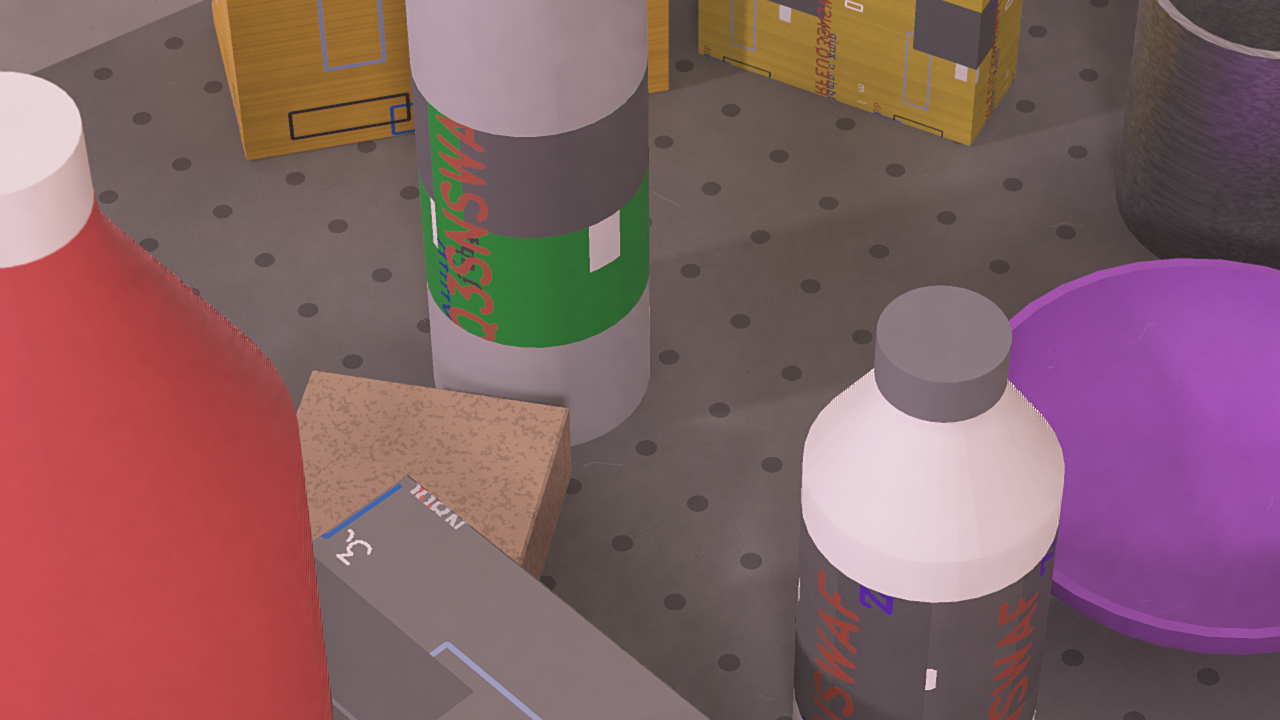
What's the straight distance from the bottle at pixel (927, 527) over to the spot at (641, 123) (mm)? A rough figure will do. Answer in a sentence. The distance of the bottle at pixel (927, 527) from the spot at (641, 123) is about 153 mm.
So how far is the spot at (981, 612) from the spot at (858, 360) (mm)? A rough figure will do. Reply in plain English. Straight-line distance, the spot at (981, 612) to the spot at (858, 360): 174 mm.
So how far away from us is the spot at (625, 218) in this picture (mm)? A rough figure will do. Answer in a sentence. In camera coordinates, the spot at (625, 218) has a depth of 871 mm.
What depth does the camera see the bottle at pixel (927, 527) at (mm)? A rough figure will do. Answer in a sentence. From the lens, the bottle at pixel (927, 527) is about 759 mm away.
